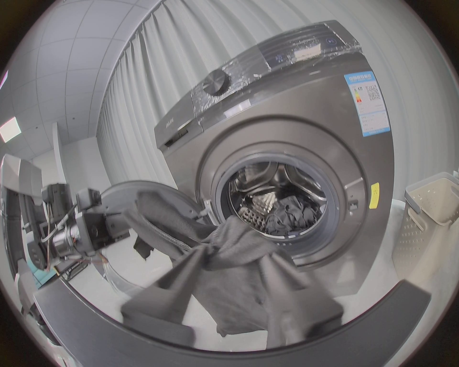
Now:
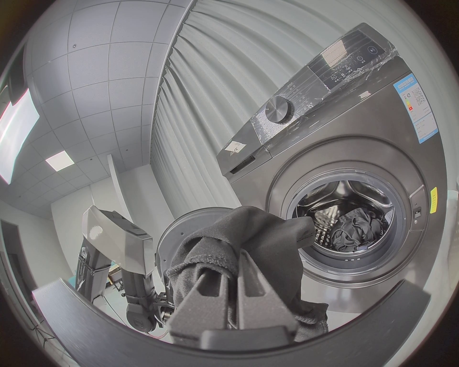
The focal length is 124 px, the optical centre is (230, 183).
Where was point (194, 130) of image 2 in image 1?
[146, 102]
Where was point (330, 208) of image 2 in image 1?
[267, 195]
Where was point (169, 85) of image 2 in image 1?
[133, 51]
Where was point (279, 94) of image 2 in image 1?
[221, 68]
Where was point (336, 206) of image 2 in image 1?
[273, 194]
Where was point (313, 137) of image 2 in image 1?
[245, 114]
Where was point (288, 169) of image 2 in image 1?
[218, 145]
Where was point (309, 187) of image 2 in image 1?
[237, 165]
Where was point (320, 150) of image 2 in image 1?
[251, 128]
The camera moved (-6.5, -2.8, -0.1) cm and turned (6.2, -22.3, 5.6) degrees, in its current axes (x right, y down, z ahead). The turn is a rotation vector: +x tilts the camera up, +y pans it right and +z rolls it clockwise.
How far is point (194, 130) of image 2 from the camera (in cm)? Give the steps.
Match in image 1: (146, 102)
Lens distortion: too large to triangulate
Depth ≈ 137.5 cm
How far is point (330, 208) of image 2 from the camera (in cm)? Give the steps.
Match in image 1: (267, 195)
Lens distortion: too large to triangulate
Depth ≈ 48.6 cm
